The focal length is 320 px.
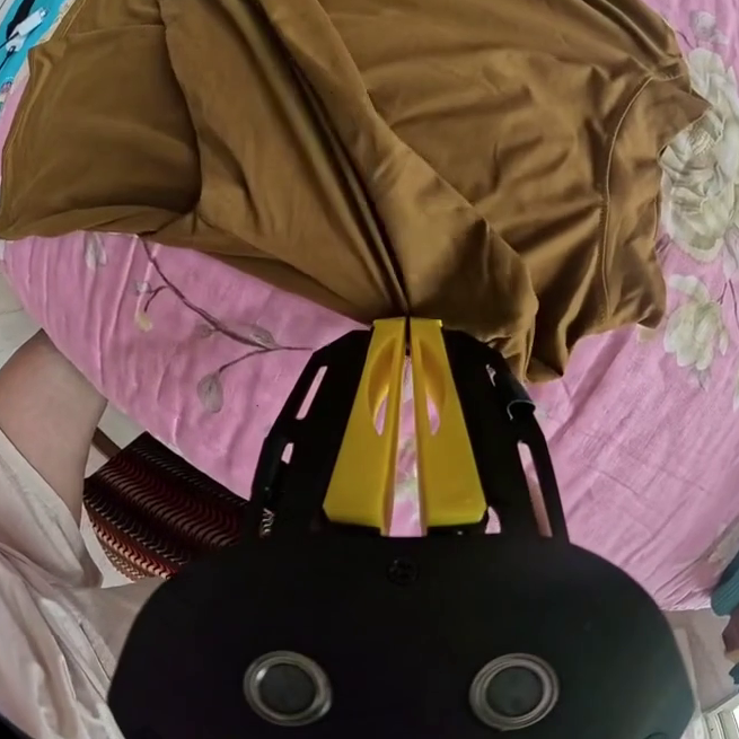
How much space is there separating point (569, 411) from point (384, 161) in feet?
0.66

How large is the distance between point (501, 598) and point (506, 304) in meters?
0.14

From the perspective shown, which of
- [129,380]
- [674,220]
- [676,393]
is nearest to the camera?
[674,220]

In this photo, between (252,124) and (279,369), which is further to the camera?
(279,369)

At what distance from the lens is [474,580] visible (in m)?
0.05

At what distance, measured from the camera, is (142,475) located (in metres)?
0.56

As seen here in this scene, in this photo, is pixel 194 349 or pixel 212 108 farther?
pixel 194 349

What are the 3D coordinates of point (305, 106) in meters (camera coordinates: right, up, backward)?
(-0.042, 0.149, -0.141)

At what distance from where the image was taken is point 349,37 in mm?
124

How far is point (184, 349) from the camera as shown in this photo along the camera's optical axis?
22.6 centimetres

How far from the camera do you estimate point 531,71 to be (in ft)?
0.40

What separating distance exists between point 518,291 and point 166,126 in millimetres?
253

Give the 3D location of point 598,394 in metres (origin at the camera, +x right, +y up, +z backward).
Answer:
(0.159, -0.022, -0.186)

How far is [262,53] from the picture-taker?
128 millimetres

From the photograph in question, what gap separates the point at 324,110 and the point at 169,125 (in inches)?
4.48

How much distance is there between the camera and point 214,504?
1.795ft

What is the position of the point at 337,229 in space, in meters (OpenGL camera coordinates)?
(-0.018, 0.074, -0.158)

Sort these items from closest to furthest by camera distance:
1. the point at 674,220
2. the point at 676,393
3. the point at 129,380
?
the point at 674,220 → the point at 676,393 → the point at 129,380

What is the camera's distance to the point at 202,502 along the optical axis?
546mm

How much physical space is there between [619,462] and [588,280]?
15.5 cm

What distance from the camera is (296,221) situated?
6.33 inches

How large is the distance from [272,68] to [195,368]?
0.22m
